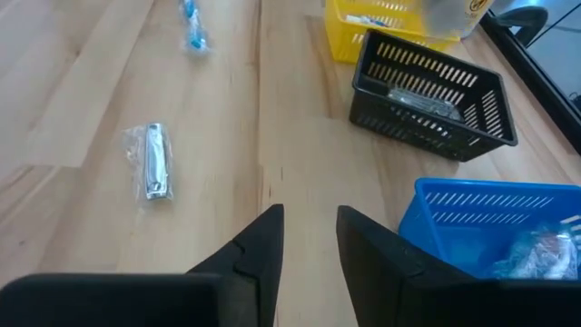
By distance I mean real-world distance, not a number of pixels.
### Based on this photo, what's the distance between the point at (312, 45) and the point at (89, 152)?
27.9 centimetres

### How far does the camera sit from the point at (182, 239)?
21.1 centimetres

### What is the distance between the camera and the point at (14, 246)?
18.8 centimetres

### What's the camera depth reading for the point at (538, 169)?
32.6 centimetres

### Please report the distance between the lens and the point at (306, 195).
25.0 centimetres

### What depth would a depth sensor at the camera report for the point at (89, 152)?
23.5 centimetres

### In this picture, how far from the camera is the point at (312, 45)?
37.8 centimetres

